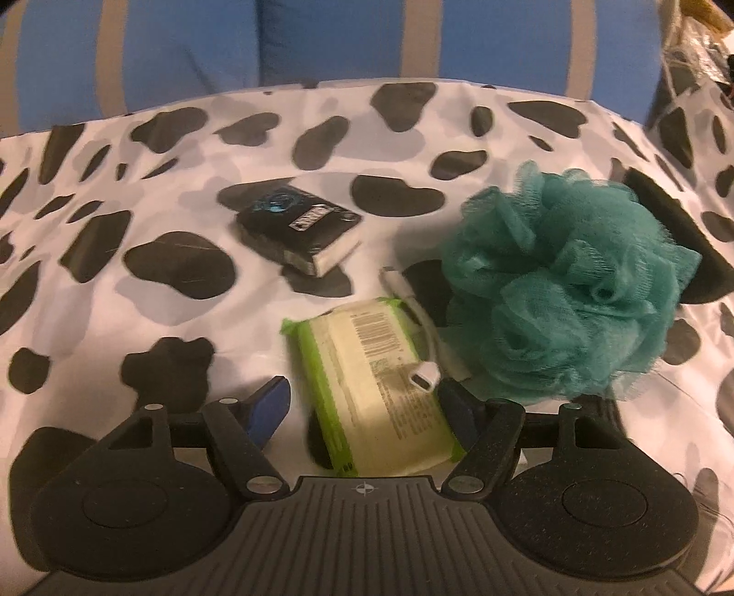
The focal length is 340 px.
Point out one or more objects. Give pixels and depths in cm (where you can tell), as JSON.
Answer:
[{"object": "teal bath pouf", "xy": [569, 284], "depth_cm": 11.9}, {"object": "green wipes pack", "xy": [372, 385], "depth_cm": 14.4}, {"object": "small white cable", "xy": [424, 376]}, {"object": "small black tissue packet", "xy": [298, 229], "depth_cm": 19.8}, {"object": "cow-patterned sheet", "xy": [138, 184], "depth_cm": 24.8}]

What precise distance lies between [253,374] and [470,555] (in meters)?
0.139

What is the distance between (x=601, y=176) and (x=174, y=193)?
0.402m

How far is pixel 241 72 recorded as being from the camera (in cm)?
32.3

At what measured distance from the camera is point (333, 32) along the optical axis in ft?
0.969

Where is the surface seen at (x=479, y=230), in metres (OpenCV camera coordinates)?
(0.057, -0.037, 0.159)

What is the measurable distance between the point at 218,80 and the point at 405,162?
0.254m

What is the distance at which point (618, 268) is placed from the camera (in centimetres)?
10.3

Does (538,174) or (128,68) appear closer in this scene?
(538,174)

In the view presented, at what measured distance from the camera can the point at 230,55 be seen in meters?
0.304

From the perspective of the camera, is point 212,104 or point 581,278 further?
point 212,104

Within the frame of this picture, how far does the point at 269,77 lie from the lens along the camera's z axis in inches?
13.34

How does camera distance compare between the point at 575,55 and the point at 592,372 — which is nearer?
the point at 592,372

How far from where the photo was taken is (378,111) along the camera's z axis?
1.058ft

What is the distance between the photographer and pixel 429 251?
0.220 metres

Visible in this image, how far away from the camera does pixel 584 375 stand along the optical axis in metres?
0.117

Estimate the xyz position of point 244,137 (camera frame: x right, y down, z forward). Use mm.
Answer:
(-120, -169, 299)

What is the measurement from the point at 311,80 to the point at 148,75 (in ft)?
0.686
